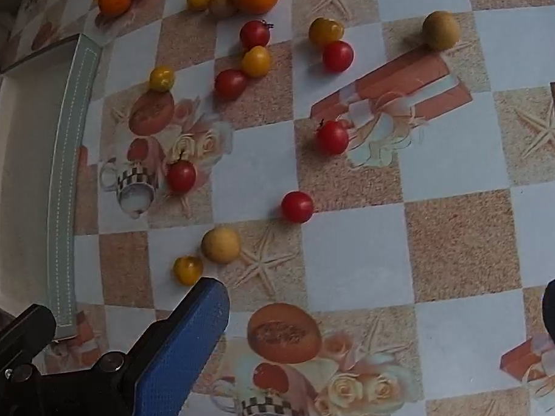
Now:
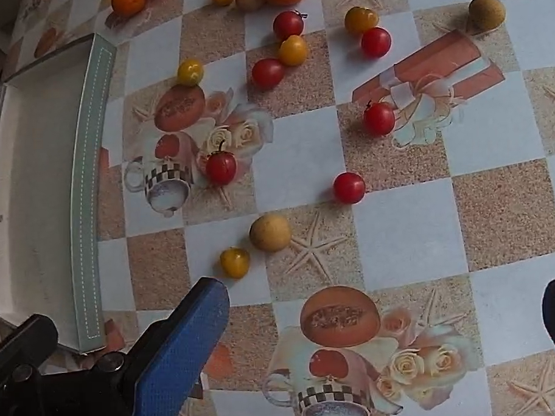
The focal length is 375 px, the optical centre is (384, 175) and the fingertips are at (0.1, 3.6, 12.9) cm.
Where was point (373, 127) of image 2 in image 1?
[326, 145]
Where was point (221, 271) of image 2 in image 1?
[174, 277]
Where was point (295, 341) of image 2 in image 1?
[241, 351]
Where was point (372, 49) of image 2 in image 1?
[333, 64]
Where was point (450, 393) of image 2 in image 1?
out of view
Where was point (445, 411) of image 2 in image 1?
out of view
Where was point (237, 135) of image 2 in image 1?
[199, 145]
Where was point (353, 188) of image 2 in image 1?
[300, 208]
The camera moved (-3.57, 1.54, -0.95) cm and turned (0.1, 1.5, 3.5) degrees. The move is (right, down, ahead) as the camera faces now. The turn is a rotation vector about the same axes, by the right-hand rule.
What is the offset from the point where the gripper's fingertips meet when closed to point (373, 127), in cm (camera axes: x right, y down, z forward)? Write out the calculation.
Same point in image 1: (326, 145)
Lens distortion: small
With the camera's turn undone = (326, 145) rotated by (-0.1, -1.5, -3.5) degrees = (314, 149)
Shift in x = 314 - 373 = -59 px
Pixels from centre = 314 - 384 = -70 px
Depth = (focal length * move right - pixels from centre * move ahead) / shift = (375 * (-3.57) - (-70) * (-0.95)) / (-59) = (-1338.75 - 66.5) / (-59) = -1405.25 / (-59) = 23.8 cm
Right of the camera = (x - centre x) * depth / focal length = (373 - 384) * 23.8 / 375 = -0.7 cm
Down from the camera = (y - centre y) * depth / focal length = (127 - 175) * 23.8 / 375 = -3.0 cm
From the fingertips = (right, down, depth) - fingertips = (-0.7, -3.0, 23.8) - (0.1, 3.6, 12.9) = (-0.8, -6.6, 10.9) cm
Would closing now pinch that exact spot? no
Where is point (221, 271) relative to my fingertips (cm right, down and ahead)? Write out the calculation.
Same point in image 1: (174, 277)
Lens distortion: too large to triangulate
Estimated depth ≈ 24.2 cm
Right of the camera ≈ -11.6 cm
Down from the camera ≈ 6.8 cm
From the fingertips = (right, down, depth) - fingertips = (-11.6, 6.8, 24.2) - (0.1, 3.6, 12.9) = (-11.7, 3.2, 11.3) cm
Would closing now pinch that exact spot? no
